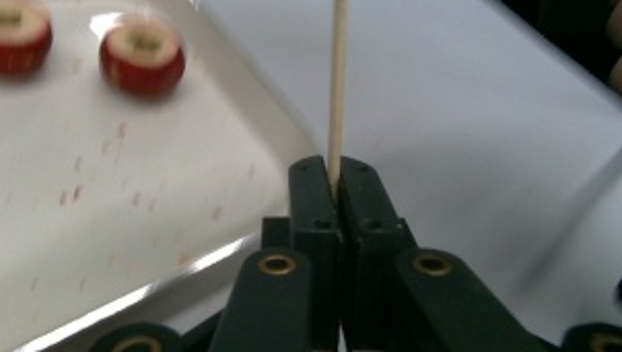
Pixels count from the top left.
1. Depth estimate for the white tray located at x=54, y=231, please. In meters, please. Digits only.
0.125
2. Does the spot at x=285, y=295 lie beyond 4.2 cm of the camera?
yes
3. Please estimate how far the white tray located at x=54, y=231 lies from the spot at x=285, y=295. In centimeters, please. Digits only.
9.5
